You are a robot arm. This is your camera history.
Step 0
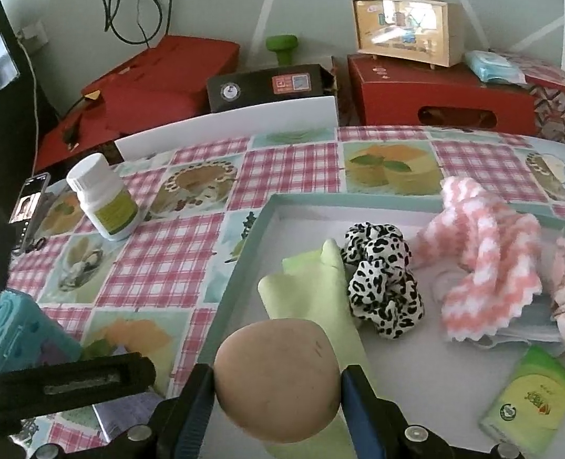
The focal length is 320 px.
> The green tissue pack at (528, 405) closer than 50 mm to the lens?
no
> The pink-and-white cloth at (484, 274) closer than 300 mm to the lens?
yes
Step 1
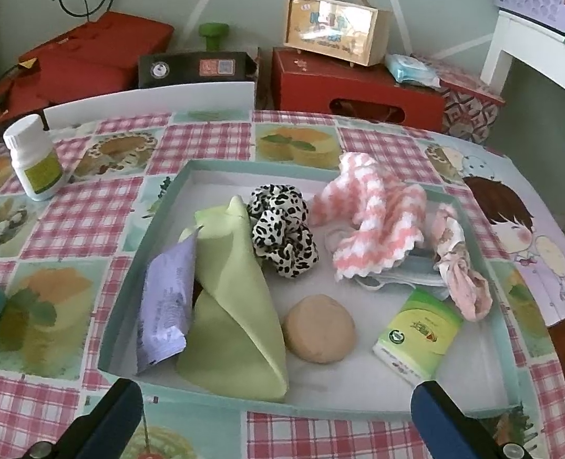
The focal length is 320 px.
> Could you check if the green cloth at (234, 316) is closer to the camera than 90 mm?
no
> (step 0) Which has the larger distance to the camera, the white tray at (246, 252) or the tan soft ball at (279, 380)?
the white tray
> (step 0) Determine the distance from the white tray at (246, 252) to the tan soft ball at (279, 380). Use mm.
167 mm
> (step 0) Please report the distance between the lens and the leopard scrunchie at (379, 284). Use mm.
191 mm
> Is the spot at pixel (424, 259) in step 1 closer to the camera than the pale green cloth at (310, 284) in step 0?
no
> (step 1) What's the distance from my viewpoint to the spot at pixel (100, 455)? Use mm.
59 mm
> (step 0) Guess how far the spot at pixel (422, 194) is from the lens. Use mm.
317 mm
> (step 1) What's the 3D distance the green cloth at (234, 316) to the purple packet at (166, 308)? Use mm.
44 mm
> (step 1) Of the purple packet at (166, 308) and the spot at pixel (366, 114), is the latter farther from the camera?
yes
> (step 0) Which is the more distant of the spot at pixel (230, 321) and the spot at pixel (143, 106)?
the spot at pixel (143, 106)
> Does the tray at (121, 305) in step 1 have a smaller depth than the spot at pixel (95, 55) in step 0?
yes
